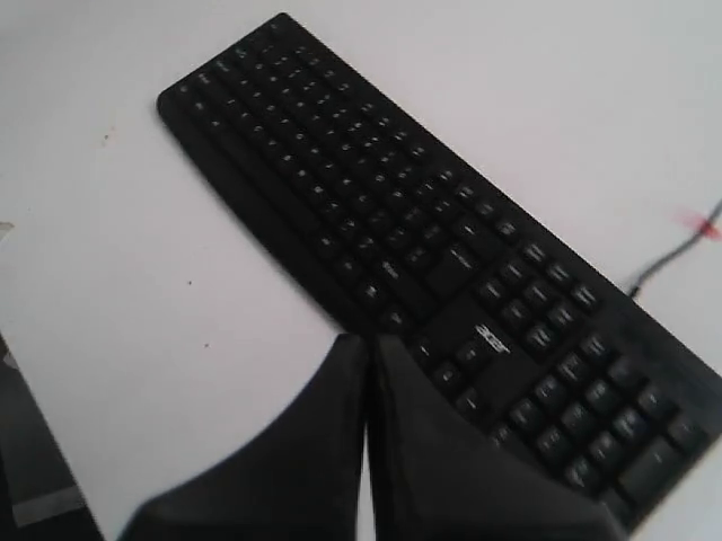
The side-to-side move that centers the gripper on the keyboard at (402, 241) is three centimetres to the right.
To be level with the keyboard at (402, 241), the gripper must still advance twenty-four centimetres.
